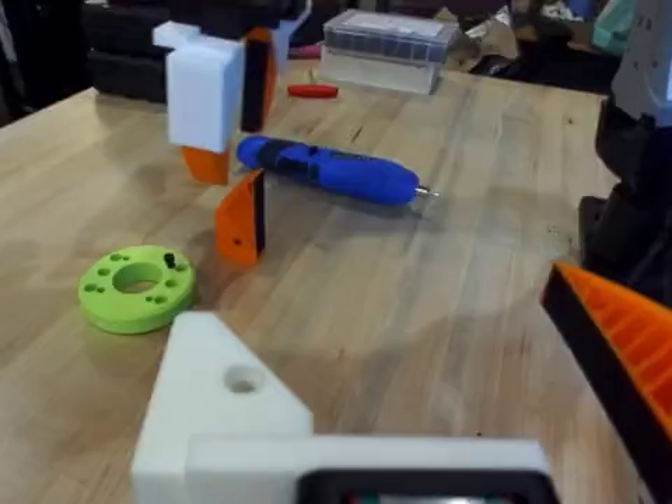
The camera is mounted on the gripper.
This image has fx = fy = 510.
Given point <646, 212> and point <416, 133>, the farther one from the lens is point <416, 133>.
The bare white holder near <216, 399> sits 12.4 cm from the camera.
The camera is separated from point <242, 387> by 13.4 cm.
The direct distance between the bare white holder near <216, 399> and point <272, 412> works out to 1.4 cm.
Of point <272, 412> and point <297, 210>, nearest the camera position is point <272, 412>.
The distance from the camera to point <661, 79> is 36.1 cm.
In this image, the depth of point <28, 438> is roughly 30.1 cm.
